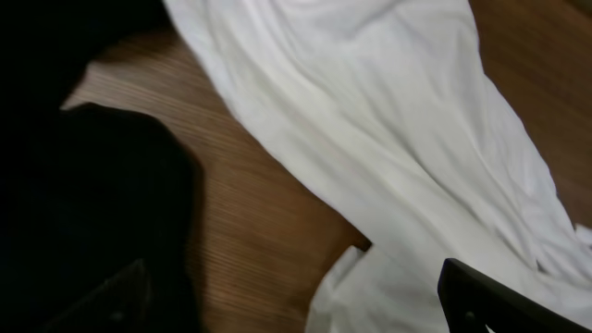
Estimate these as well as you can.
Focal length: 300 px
The gap from the gripper tips to the white garment @ (352,82) is around 19.5 cm.
The gripper's remaining advance to be level with the black garment @ (102,175) is 9.9 cm.
The black garment @ (102,175) is positioned to the gripper's left.
